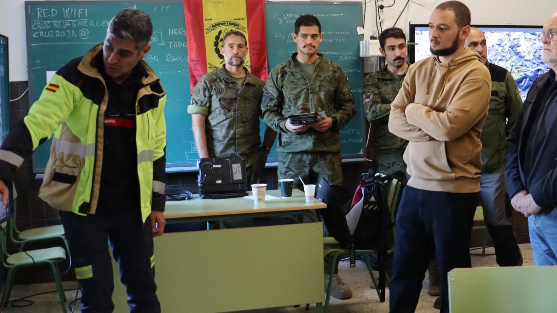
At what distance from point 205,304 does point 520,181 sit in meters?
1.79

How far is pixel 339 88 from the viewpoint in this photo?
482 cm

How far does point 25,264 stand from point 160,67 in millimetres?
1906

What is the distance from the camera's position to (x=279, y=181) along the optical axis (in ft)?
13.5

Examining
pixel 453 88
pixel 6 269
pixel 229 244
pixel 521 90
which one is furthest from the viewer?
pixel 521 90

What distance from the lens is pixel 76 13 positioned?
510cm

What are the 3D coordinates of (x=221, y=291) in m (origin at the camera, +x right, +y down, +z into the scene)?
(-0.31, 0.74, 3.58)

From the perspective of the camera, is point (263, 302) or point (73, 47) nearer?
point (263, 302)

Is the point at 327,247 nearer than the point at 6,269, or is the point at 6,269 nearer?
the point at 327,247

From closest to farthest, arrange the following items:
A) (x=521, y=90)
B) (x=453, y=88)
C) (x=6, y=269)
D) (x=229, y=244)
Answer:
1. (x=453, y=88)
2. (x=229, y=244)
3. (x=6, y=269)
4. (x=521, y=90)

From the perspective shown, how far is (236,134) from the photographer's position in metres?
4.84

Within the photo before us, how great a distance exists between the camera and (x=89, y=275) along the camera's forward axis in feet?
9.10

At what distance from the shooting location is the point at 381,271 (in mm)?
4041

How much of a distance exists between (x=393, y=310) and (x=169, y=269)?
1241 millimetres

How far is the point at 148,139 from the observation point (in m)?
2.80

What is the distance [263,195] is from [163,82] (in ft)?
6.10

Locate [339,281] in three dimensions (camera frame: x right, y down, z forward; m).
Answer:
(0.45, 0.93, 4.76)

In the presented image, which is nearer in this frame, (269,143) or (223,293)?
(223,293)

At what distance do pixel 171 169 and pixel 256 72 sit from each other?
1.05 meters

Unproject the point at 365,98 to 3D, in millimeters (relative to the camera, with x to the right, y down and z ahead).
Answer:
(699, -467, 5156)

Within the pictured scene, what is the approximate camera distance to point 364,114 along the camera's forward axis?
5.50m

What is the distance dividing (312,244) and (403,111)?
3.42 feet

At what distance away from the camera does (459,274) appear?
1919 millimetres
